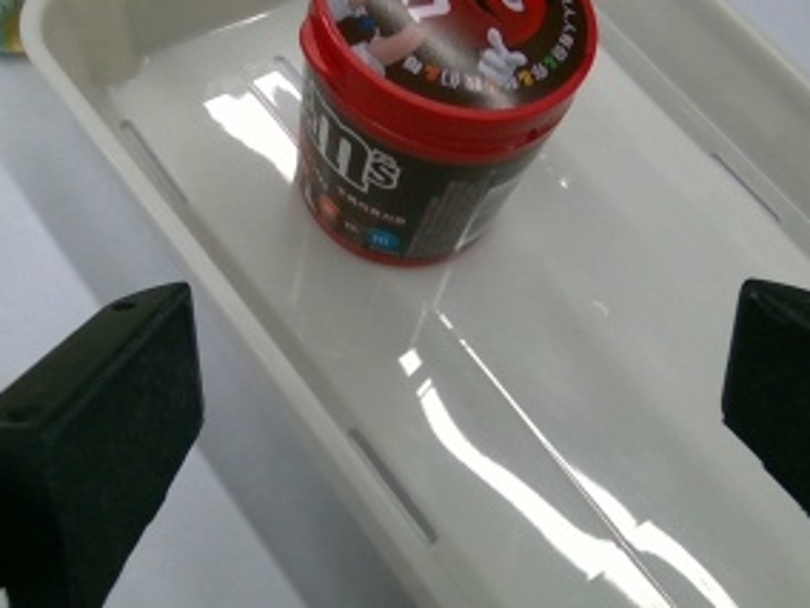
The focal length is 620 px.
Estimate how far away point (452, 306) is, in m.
0.19
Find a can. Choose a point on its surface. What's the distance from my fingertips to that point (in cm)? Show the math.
Where the fingertips would meet: pixel (455, 301), depth ~ 11.2 cm
Can: pixel (446, 32), depth ~ 12.8 cm
Ahead = object depth - fingertip depth = 12.8 - 11.2 = 1.6 cm
Right of the fingertips ~ -0.1 cm
Down from the fingertips ~ -5.5 cm
Total distance = sqrt(ahead**2 + right**2 + down**2) = sqrt(1.6**2 + (-0.1)**2 + (-5.5)**2) = 5.7 cm
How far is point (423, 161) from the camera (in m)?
0.14
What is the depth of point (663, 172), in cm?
23.2
